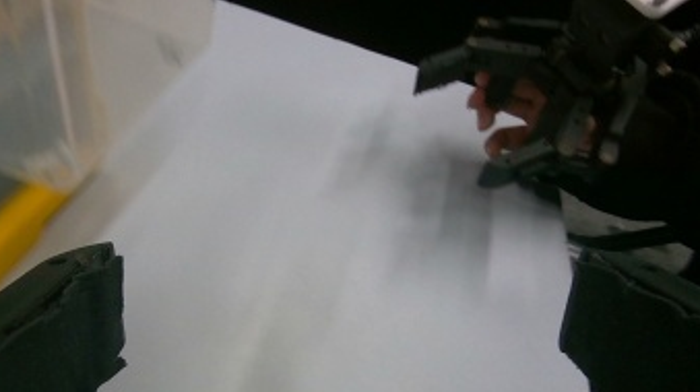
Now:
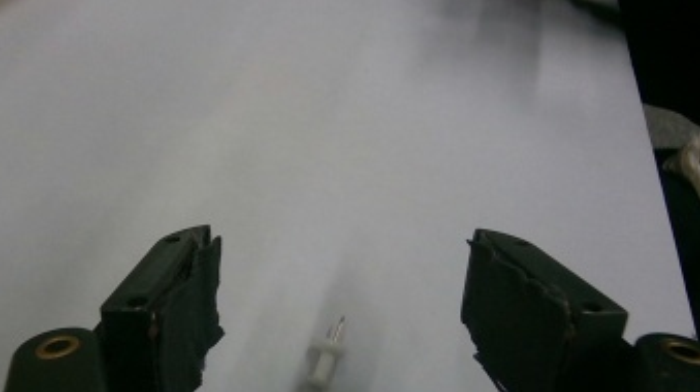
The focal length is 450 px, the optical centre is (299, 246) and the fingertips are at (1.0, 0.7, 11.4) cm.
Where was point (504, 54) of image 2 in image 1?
[461, 246]
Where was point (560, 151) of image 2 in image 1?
[505, 340]
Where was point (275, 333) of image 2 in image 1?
out of view
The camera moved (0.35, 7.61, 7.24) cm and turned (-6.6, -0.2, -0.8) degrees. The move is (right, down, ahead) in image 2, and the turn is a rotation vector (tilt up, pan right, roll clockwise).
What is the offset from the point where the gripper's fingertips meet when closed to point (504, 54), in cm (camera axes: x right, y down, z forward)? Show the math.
Match in image 1: (461, 246)
Lens distortion: small
Without the rotation = (461, 246) rotated by (6.6, 0.2, 0.8) degrees = (464, 196)
Shift in y = 196 - 54 = 142 px
Pixels from centre = 196 - 246 = -50 px
Depth = (focal length * move down - pixels from centre * move ahead) / shift = (450 * 7.61 - (-50) * 7.24) / 142 = (3424.5 - (-362)) / 142 = 3786.5 / 142 = 26.7 cm
Right of the camera: about 12.2 cm
Down from the camera: about -11.5 cm
From the fingertips = (right, down, depth) - fingertips = (12.2, -11.5, 26.7) - (1.0, 0.7, 11.4) = (11.2, -12.2, 15.3) cm
Would the fingertips close on that exact spot? no
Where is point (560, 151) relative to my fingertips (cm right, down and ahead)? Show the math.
Match in image 1: (505, 340)
Lens distortion: small
Without the rotation = (505, 340) rotated by (6.6, 0.2, 0.8) degrees = (502, 290)
Shift in y = 290 - 151 = 139 px
Pixels from centre = 290 - 246 = 44 px
Depth = (focal length * move down - pixels from centre * move ahead) / shift = (450 * 7.61 - 44 * 7.24) / 139 = (3424.5 - 318.56) / 139 = 3105.94 / 139 = 22.3 cm
Right of the camera: about 13.1 cm
Down from the camera: about -4.7 cm
From the fingertips = (right, down, depth) - fingertips = (13.1, -4.7, 22.3) - (1.0, 0.7, 11.4) = (12.1, -5.4, 10.9) cm
Would the fingertips close on that exact spot? no
